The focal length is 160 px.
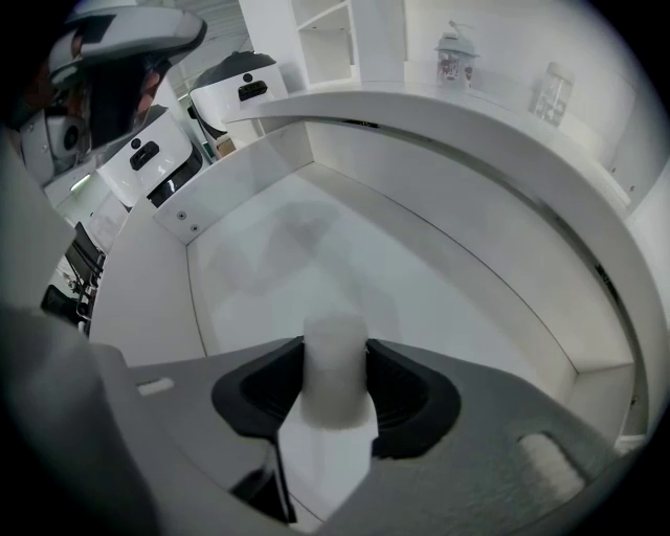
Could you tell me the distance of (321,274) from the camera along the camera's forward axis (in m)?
0.154

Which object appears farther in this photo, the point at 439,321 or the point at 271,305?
the point at 271,305

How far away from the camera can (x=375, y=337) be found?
0.119 m

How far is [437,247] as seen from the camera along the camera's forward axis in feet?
0.498

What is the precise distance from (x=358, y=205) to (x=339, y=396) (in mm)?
196

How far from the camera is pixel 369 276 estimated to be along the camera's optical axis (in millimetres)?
146

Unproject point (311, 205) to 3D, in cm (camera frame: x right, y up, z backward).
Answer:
(-3.2, 7.8, -20.6)

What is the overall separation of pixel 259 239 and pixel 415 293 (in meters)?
0.187

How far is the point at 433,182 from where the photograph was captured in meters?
0.133

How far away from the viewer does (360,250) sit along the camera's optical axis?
16.2 cm

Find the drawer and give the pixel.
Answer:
(157,304)

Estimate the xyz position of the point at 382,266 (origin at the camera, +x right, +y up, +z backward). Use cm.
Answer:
(4.6, -0.3, -15.0)

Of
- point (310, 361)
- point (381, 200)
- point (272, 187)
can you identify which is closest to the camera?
point (310, 361)

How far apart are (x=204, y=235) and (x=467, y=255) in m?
0.364

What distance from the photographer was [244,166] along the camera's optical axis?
201mm

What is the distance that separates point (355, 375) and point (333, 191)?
8.61 inches

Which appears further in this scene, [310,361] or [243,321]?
[243,321]

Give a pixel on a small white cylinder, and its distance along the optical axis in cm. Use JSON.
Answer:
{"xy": [335, 396], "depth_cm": 7.9}

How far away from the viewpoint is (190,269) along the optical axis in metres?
0.181
